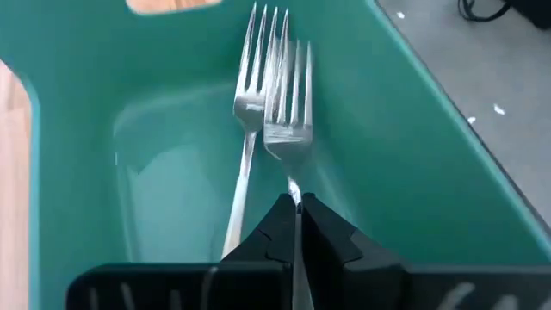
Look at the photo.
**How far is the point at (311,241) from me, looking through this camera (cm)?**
Close to 8.7 centimeters.

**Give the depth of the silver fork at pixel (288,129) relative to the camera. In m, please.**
Around 0.140 meters.

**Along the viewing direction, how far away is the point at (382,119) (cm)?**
Approximately 12.1 centimeters.

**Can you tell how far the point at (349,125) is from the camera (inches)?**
About 5.5 inches from the camera.

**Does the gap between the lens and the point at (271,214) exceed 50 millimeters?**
yep

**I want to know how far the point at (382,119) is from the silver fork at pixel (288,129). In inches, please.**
roughly 1.7 inches

